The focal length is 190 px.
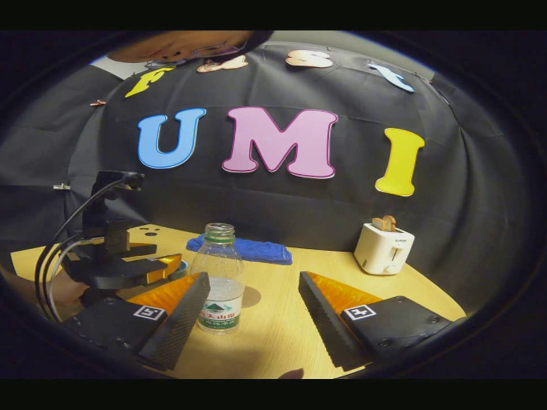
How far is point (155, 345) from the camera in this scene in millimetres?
41

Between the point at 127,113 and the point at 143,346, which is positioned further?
the point at 127,113

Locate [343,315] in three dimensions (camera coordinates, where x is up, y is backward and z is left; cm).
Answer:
(-6.1, -7.5, -3.8)

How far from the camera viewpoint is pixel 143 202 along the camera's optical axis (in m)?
0.661

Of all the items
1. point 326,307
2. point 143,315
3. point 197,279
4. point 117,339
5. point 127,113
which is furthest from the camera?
point 127,113

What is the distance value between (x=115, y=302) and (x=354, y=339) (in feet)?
0.398

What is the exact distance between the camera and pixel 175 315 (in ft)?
0.223

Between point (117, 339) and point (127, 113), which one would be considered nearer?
point (117, 339)

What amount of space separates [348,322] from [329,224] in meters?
0.592

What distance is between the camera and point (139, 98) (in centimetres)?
57.0

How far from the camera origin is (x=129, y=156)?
0.602 meters

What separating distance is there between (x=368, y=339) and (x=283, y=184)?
0.590 meters

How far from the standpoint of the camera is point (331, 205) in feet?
2.041

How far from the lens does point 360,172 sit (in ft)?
1.928

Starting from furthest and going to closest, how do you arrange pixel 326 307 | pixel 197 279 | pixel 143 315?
pixel 197 279 > pixel 326 307 > pixel 143 315

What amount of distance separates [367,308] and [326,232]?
0.586 meters

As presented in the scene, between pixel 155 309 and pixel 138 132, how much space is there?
2.811 feet

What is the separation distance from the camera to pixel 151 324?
0.052m

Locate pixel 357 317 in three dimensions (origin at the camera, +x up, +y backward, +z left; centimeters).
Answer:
(-5.9, -6.8, -4.3)

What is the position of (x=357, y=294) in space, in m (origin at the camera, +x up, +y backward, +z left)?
(-0.062, -0.099, -0.056)

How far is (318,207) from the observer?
2.061 feet

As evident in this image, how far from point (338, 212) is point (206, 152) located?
517 mm

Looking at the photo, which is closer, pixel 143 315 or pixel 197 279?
pixel 143 315
